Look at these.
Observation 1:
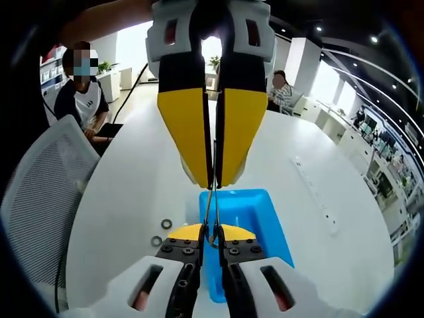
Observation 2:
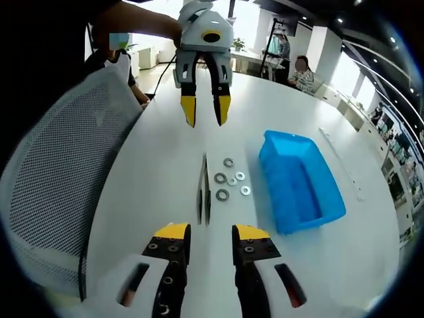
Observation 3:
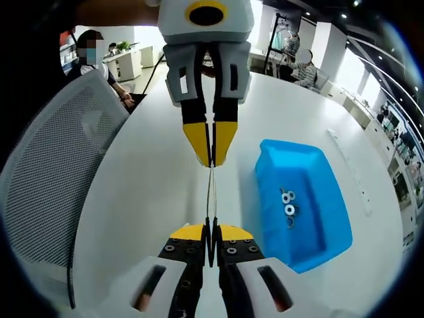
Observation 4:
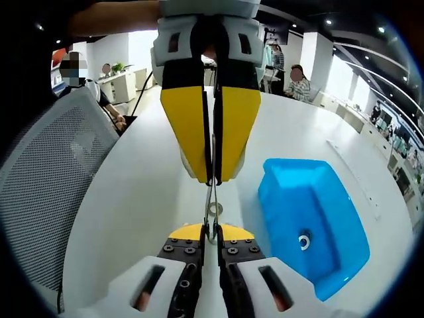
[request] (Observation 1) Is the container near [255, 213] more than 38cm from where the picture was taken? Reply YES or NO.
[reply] NO
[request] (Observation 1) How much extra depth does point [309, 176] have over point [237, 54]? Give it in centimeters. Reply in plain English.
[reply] Roughly 31.7cm.
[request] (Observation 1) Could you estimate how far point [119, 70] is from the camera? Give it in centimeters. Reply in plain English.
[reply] Maybe 254.2cm.
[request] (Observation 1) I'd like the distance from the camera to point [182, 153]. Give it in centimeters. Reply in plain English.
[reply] Around 6.1cm.
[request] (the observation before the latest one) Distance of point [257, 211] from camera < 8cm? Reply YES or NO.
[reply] NO
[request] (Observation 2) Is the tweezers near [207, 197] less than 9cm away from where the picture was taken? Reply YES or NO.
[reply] NO
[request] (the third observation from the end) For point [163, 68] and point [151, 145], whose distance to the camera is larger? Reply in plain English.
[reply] My answer is point [163, 68].
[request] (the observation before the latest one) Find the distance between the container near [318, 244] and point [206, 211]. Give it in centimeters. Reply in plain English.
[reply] Roughly 17.5cm in a straight line.
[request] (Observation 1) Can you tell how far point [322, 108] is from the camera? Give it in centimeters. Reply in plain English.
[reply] Looks like 210.7cm.
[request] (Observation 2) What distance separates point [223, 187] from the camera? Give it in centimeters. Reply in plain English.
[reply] I'd estimate 20.5cm.
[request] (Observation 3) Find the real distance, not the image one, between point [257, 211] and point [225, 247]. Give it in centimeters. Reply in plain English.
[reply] Approximately 11.0cm.
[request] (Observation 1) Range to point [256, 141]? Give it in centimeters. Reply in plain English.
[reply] Somewhere near 45.8cm.
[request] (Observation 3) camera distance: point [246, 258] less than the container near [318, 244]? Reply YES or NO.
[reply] YES
